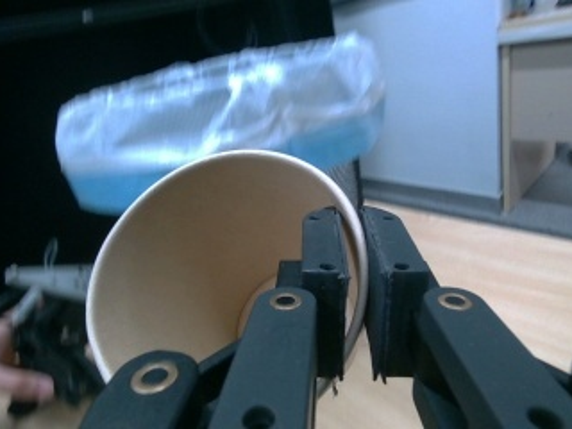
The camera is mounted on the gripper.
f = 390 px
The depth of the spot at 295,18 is 4.9 feet.
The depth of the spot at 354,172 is 1.2 feet.
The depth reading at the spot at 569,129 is 4.2 feet.
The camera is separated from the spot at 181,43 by 4.5 feet.
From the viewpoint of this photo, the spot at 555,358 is 1.0 feet away.
